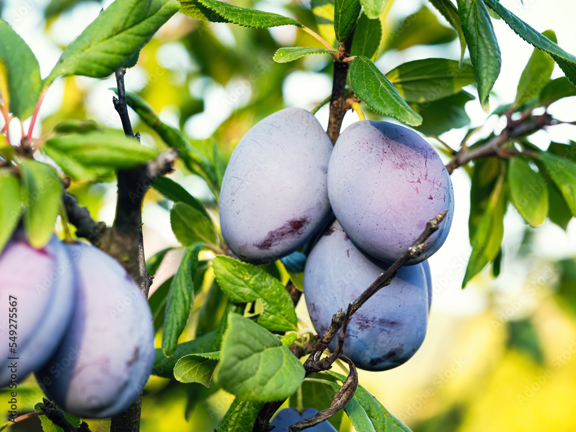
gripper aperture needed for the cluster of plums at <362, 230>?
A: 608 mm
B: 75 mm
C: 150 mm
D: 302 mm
B
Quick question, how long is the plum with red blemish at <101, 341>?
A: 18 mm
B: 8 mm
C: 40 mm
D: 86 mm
C
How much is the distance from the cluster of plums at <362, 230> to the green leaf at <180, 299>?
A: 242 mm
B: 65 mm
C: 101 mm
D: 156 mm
B
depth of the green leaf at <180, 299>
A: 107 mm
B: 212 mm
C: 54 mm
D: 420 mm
B
